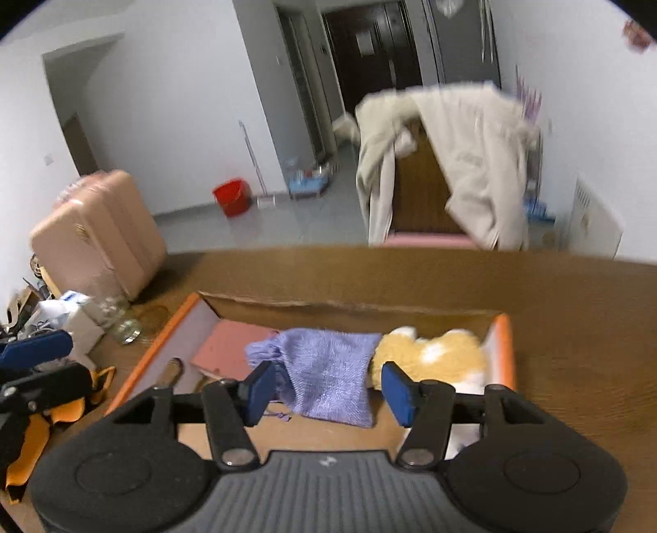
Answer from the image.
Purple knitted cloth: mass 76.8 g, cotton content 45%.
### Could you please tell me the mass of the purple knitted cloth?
The purple knitted cloth has a mass of 76.8 g.

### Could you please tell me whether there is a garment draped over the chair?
Yes, there is.

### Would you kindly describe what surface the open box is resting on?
The open box is resting on a brown wooden tabletop.

### Find the depth of the point at column 296, row 321. Answer in meters. Tell me briefly.
0.312 m from the camera.

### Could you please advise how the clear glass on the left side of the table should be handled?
Grip it gently and keep it steady, since glass can break if squeezed or dropped.

### Work out how far the pink suitcase near column 98, row 233 is from the red bucket near column 233, row 197. Answer in meters. Tell me briefly.
Roughly 2.498 m.

